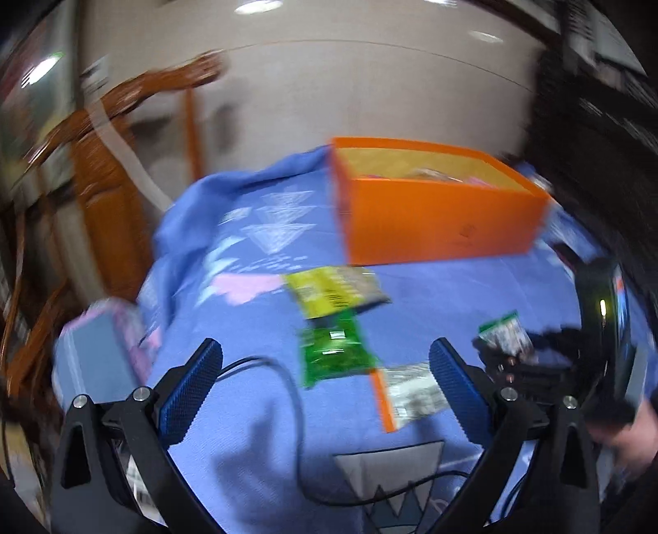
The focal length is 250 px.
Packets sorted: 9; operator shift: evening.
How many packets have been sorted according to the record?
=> The record states that 9 packets have been sorted.
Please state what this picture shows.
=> The picture shows a wide-angle view of a table covered with a blue cloth, on which small packets and an open orange box are placed, with black gripper jaws in the foreground.
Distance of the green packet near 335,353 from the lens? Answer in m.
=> 0.202 m
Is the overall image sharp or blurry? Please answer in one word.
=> Blurry
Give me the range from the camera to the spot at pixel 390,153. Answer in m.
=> 0.423 m
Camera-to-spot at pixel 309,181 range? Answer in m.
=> 0.526 m
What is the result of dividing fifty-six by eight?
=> It is seven.
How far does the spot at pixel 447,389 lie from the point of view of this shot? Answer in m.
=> 0.089 m
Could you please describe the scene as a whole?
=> A table draped in a patterned blue cloth holds an open orange box and several small packets in colours such as yellow, green and silver. A carved wooden chair stands to the left, and a pale wall is visible behind the table. Black gripper jaws with blue pads extend into the foreground, and a dark cable lies across the cloth.
